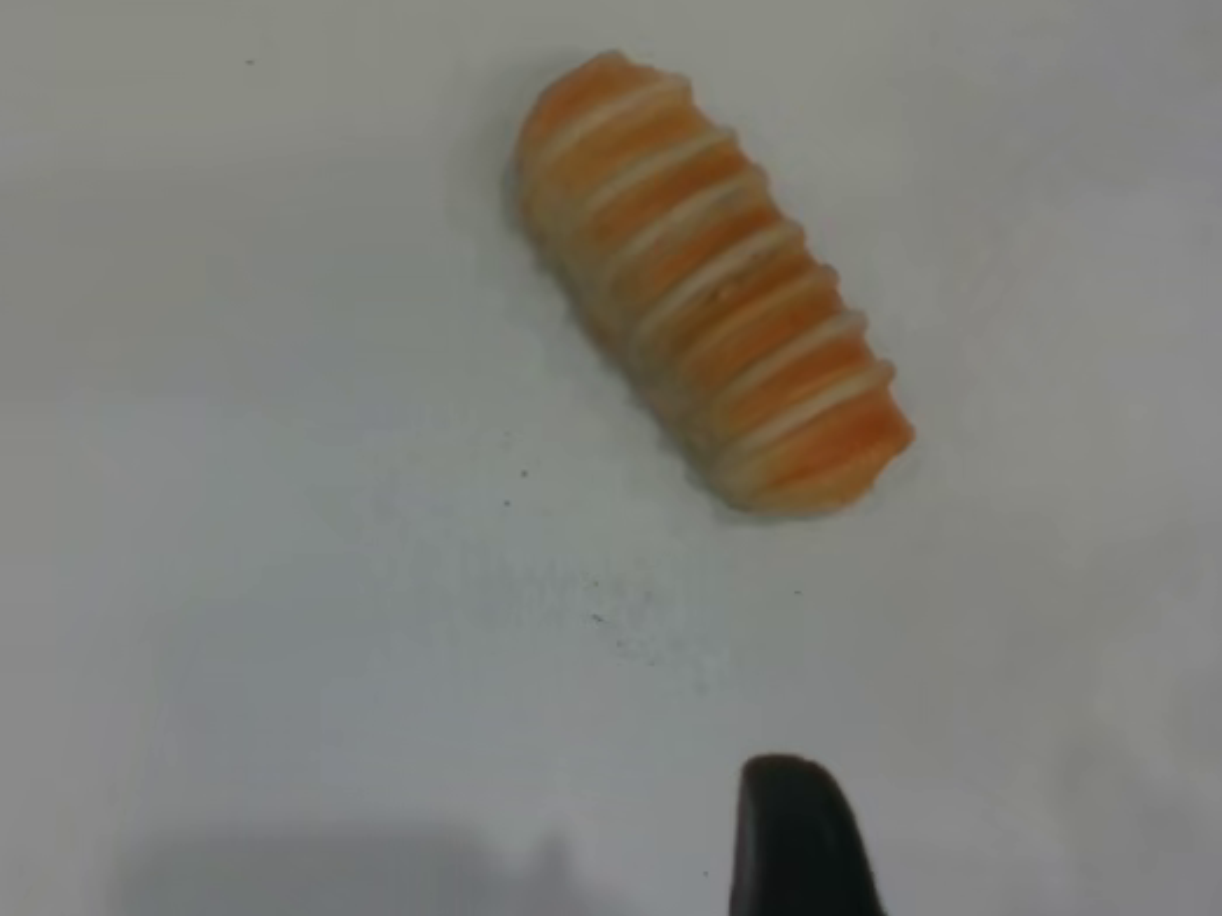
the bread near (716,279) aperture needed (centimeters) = 6
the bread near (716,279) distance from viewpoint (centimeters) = 39
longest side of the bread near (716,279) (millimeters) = 145
